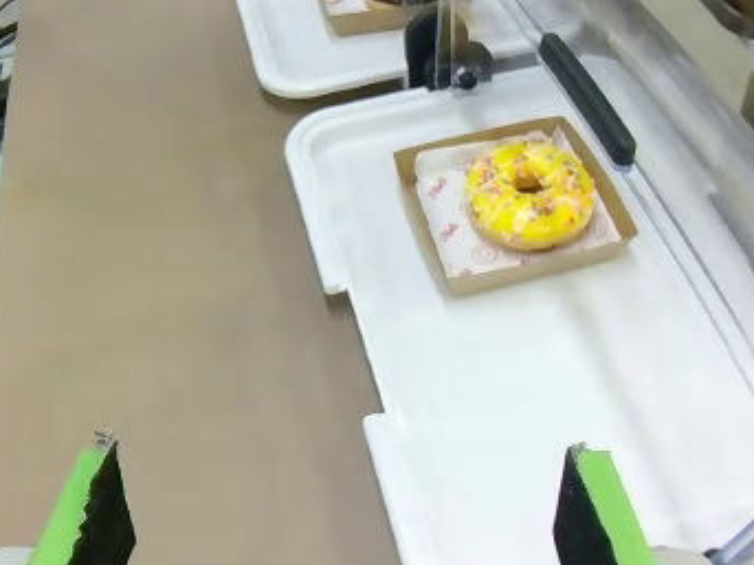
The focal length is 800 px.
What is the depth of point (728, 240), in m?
0.326
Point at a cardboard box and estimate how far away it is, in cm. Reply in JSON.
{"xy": [572, 256], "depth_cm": 53.1}
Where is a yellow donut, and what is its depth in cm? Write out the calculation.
Position in the image: (528, 190)
Endpoints: (467, 195), (594, 195)
Size in pixels = 594 - 467 = 127 px
Real size ≈ 9.3 cm
Distance from the camera = focal length * real size / size in pixels = 800 * 9.3 / 127 = 58.6 cm
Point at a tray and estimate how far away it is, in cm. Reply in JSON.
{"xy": [653, 381], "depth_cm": 48.0}
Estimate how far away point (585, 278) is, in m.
0.535
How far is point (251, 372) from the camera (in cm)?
53.3
